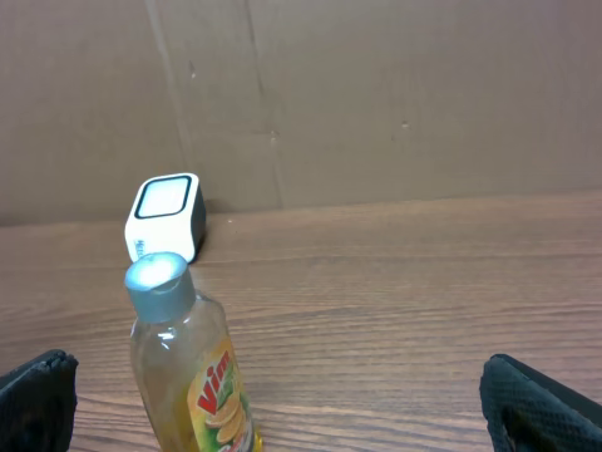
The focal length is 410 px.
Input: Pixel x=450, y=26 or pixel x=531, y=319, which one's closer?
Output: pixel x=531, y=319
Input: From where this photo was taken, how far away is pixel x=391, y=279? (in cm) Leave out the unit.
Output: 44.4
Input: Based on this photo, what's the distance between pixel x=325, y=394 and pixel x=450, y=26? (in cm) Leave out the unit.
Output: 45.4
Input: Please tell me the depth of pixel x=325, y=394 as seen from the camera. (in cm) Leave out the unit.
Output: 31.7
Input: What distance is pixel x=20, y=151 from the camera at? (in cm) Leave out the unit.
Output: 70.9
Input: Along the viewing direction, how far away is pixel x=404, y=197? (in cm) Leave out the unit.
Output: 62.1
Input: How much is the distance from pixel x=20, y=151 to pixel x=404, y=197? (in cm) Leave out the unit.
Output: 67.3
